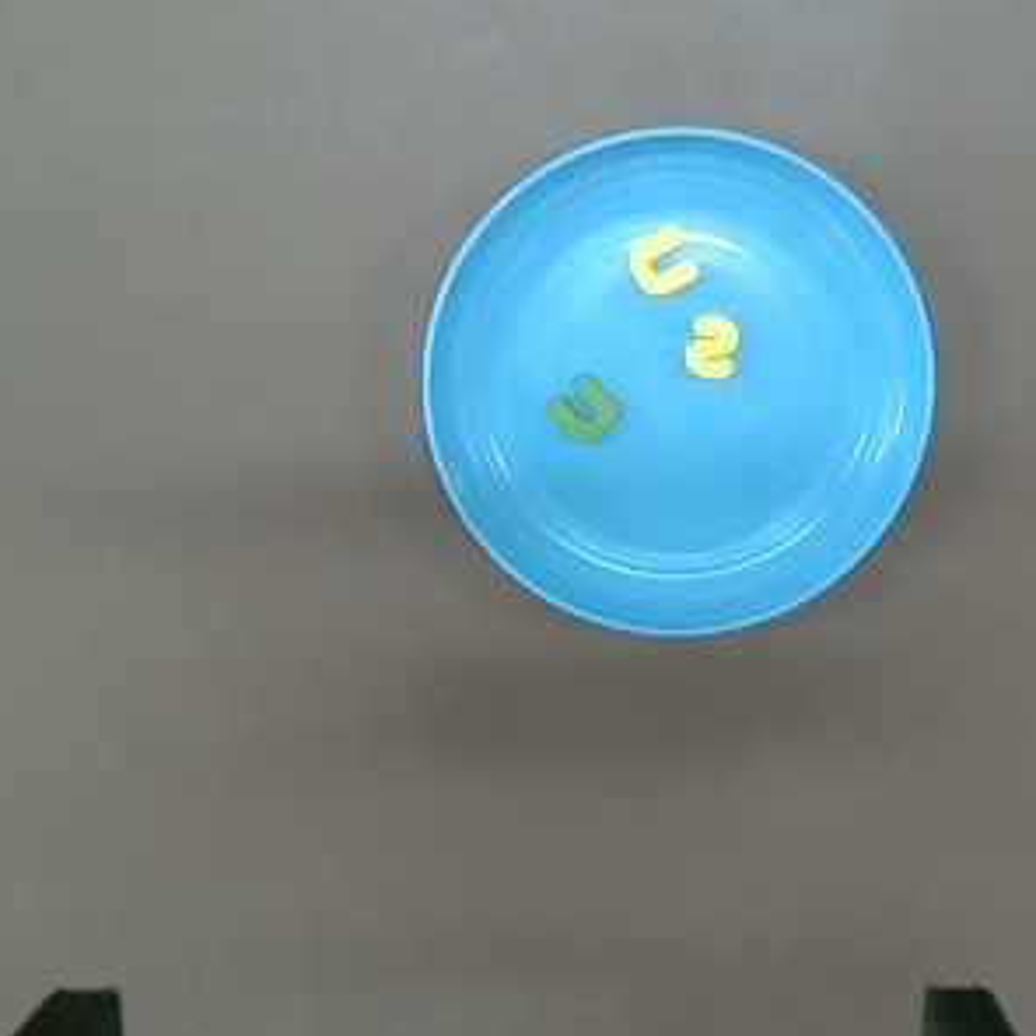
**need width of the blue plate
[a] 406 millimeters
[b] 1752 millimeters
[c] 195 millimeters
[d] 843 millimeters**
c

